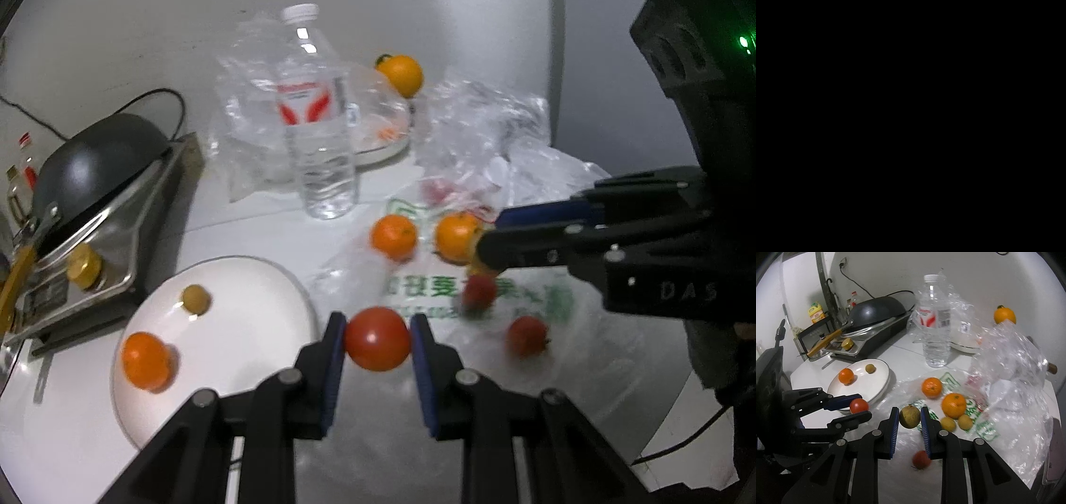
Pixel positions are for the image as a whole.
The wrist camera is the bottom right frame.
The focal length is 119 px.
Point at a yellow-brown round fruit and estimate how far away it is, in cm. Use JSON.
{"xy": [909, 416], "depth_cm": 11.6}
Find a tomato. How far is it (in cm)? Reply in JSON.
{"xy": [921, 459], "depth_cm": 13.3}
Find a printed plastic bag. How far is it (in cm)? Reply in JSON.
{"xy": [986, 426], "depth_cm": 16.1}
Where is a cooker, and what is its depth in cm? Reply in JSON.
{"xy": [885, 332], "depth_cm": 42.0}
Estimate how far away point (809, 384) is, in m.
0.364
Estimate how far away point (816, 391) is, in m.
0.138
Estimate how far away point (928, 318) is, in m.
0.224
